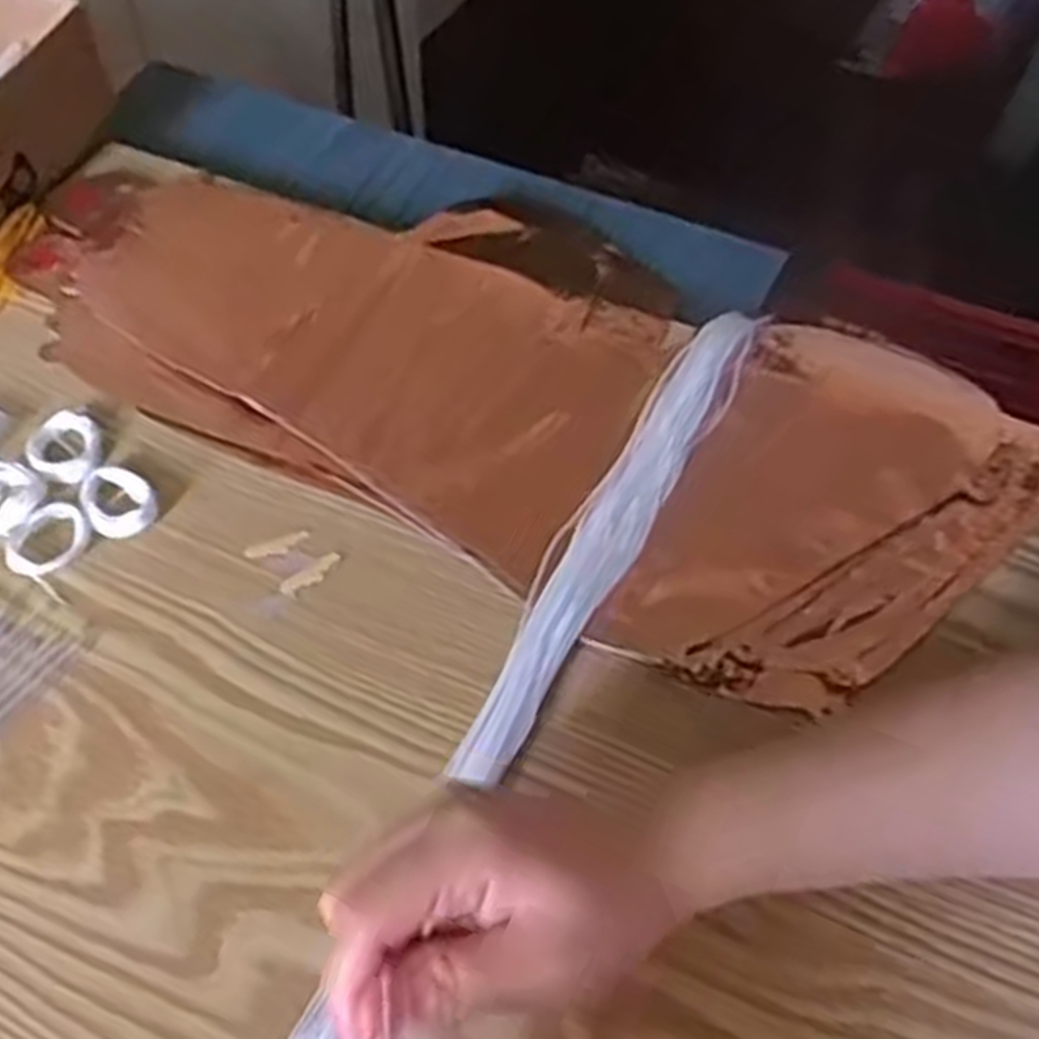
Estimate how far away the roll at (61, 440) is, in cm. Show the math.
Opposite edges: (92, 418), (40, 474)
Physical size ≈ 3.4 cm
Size in the image = sqrt((92 - 40)^2 + (474 - 418)^2) = 76 px
Focal length ≈ 1190 px
Depth = focal length * physical size / size in the image = 1190 * 3.4 / 76 = 53.2 cm
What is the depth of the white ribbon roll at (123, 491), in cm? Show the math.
Opposite edges: (78, 502), (157, 502)
Physical size ≈ 3.4 cm
Size in the image = 157 - 78 = 79 px
Depth = focal length * physical size / size in the image = 1190 * 3.4 / 79 = 51.2 cm
